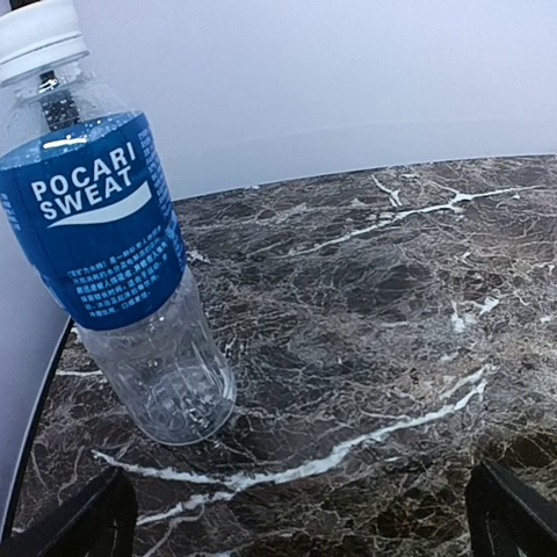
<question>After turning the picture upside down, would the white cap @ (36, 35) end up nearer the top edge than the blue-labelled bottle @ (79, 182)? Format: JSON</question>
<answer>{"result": "no"}</answer>
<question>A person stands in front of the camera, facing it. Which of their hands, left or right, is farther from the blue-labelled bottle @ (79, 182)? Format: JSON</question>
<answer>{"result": "left"}</answer>
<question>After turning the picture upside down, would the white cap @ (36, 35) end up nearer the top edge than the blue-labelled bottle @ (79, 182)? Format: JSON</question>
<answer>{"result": "no"}</answer>
